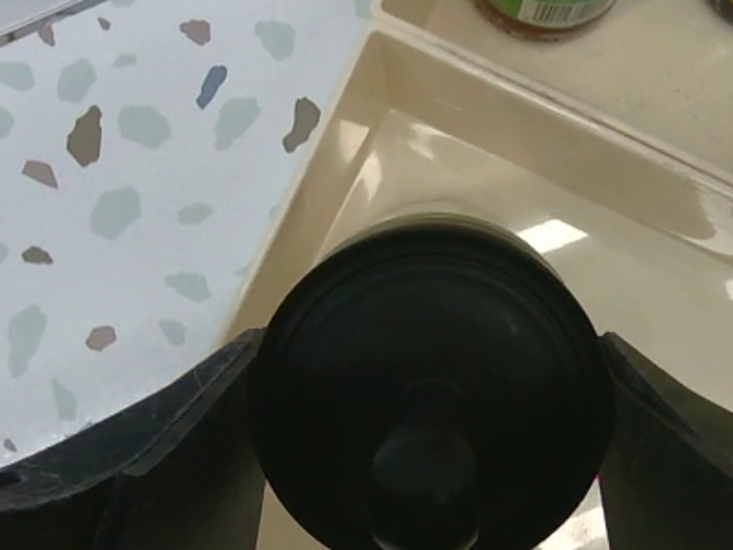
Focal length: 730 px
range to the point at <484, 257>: 0.108 m
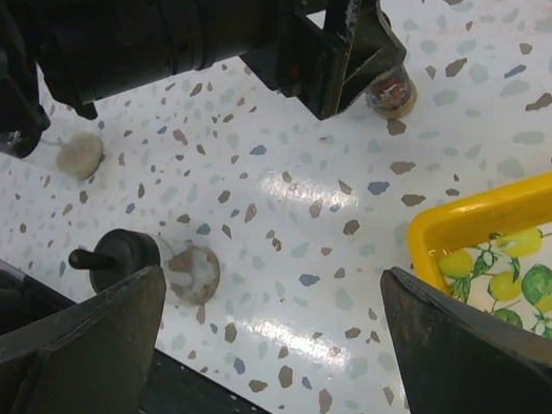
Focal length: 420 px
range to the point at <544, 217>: 0.267 m
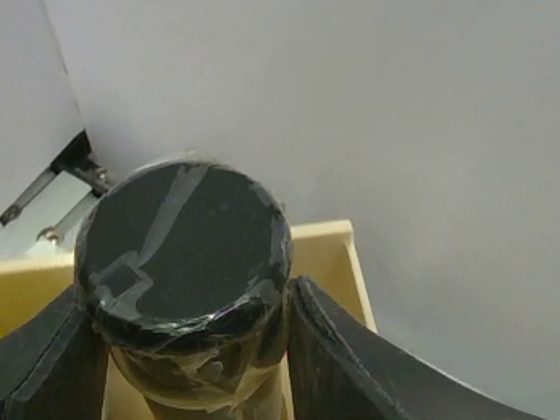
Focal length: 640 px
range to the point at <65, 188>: 0.317 m
